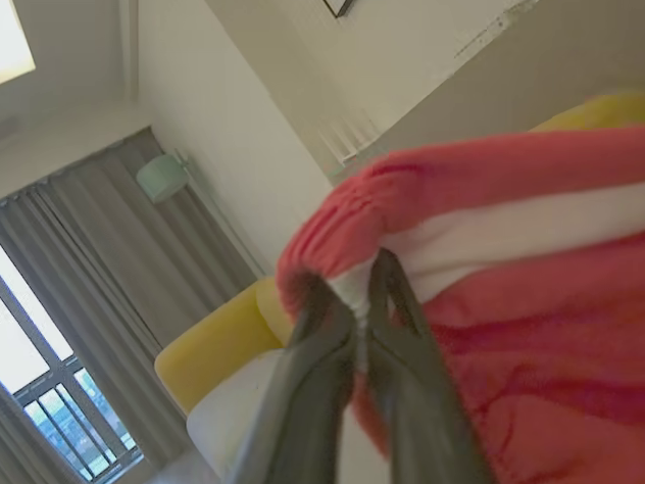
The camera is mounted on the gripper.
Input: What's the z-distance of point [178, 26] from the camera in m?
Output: 2.4 m.
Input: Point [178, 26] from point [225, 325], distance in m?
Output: 1.5 m.
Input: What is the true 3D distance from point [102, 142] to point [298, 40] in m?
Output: 2.1 m.
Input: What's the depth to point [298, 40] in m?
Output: 2.1 m.
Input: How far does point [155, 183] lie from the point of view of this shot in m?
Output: 3.2 m.
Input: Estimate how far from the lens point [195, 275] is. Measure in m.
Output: 3.7 m.
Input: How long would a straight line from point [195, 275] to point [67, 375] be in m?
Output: 1.0 m.
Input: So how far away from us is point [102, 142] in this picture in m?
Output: 3.6 m.
